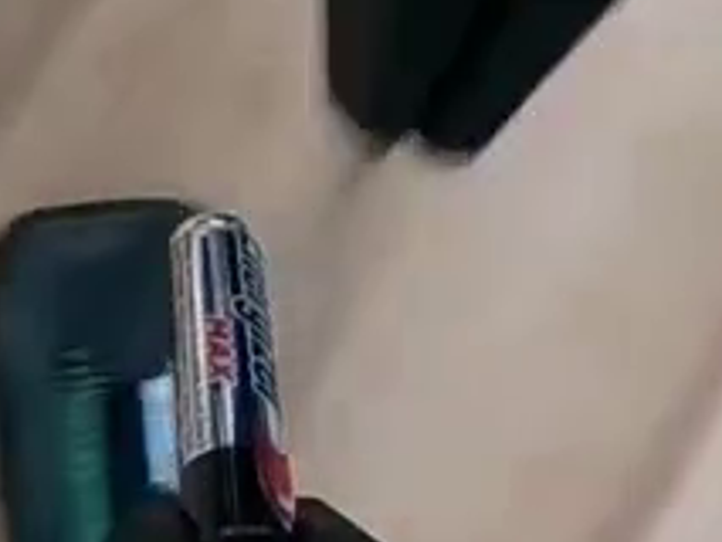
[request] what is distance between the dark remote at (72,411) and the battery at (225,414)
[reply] That's roughly 7.6 centimetres.
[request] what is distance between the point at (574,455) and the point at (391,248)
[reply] That's roughly 4.9 centimetres.
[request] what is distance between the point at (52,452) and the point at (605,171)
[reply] That's roughly 11.1 centimetres.
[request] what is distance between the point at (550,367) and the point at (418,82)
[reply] That's roughly 11.5 centimetres.
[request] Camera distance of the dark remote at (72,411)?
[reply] Estimated at 16.1 centimetres.
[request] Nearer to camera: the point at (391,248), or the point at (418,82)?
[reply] The point at (418,82) is closer.
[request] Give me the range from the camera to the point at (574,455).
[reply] Roughly 20.2 centimetres.
